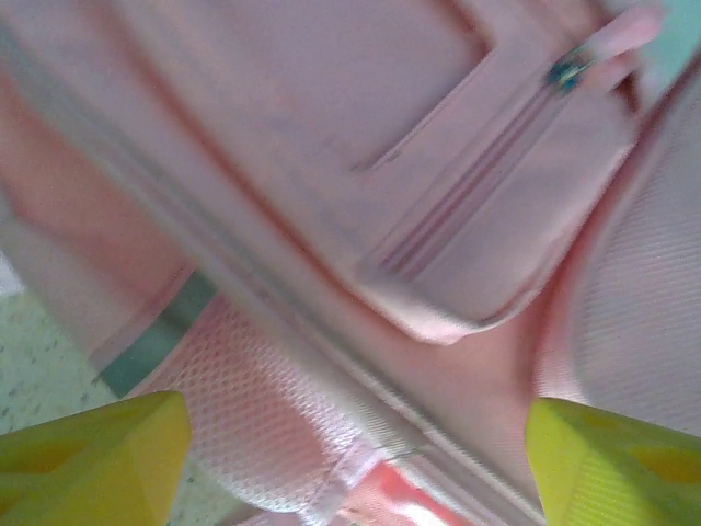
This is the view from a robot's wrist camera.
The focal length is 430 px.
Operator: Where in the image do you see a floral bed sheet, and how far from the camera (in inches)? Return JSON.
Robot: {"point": null, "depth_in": null}
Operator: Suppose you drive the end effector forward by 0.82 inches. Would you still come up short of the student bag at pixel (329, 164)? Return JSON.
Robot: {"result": true}
